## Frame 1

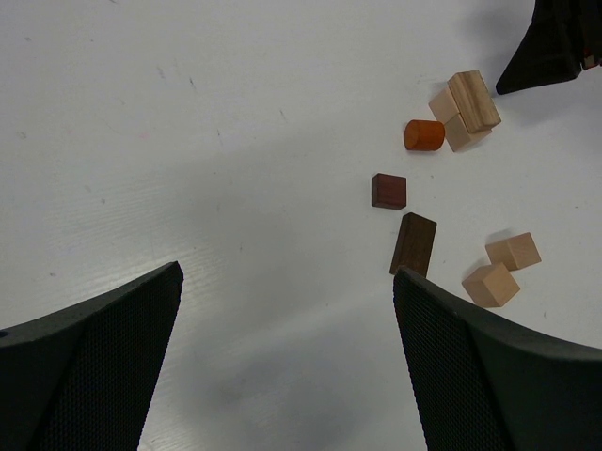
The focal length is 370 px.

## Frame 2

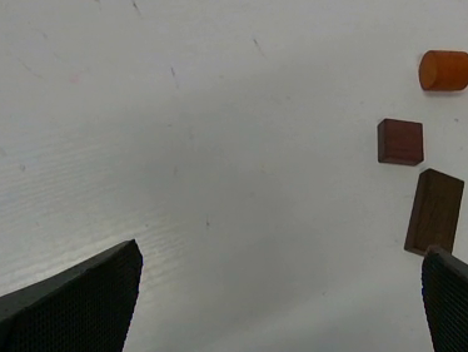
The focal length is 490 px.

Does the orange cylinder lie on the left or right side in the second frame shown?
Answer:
right
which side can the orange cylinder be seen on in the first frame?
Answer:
right
